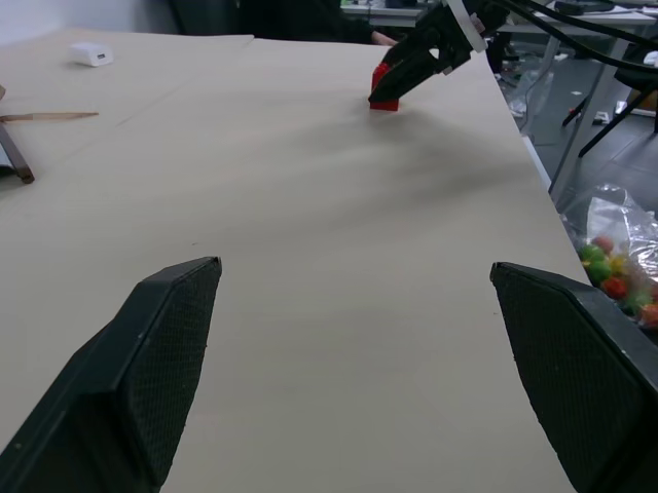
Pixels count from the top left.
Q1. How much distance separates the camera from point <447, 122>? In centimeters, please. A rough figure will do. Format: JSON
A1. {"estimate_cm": 41}

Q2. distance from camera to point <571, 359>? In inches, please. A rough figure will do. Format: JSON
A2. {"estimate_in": 3}

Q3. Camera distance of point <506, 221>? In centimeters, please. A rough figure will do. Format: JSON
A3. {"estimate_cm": 28}

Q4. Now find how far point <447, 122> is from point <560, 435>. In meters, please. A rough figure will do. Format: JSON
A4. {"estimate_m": 0.38}

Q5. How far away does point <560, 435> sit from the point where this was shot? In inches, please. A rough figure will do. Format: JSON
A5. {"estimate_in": 3}

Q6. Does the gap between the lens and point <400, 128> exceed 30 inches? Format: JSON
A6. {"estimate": false}

